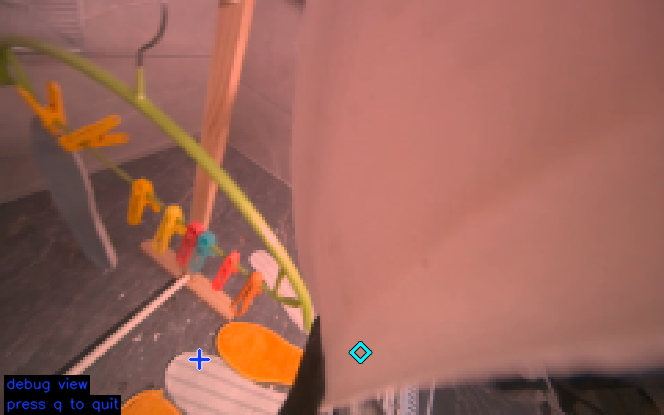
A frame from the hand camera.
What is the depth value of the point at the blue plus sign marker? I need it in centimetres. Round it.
38 cm

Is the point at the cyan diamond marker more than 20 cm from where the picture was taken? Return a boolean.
False

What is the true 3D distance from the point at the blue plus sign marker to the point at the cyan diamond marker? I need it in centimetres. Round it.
41 cm

